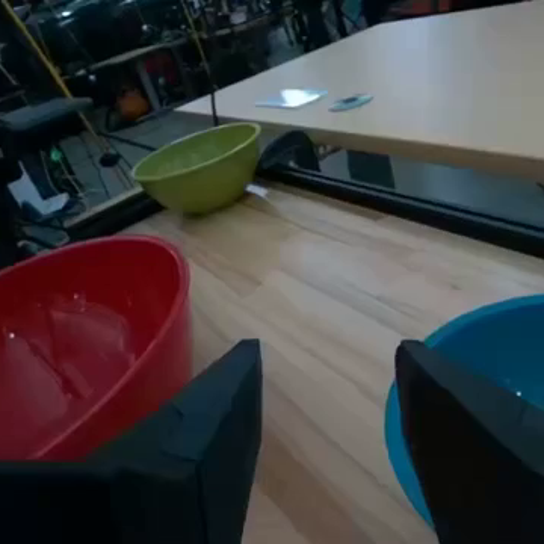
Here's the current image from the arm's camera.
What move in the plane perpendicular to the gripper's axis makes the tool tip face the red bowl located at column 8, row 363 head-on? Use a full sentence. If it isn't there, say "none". The alignment correction needed for the red bowl located at column 8, row 363 in the tool frame is 8.0 in to the left and 4.9 in down.
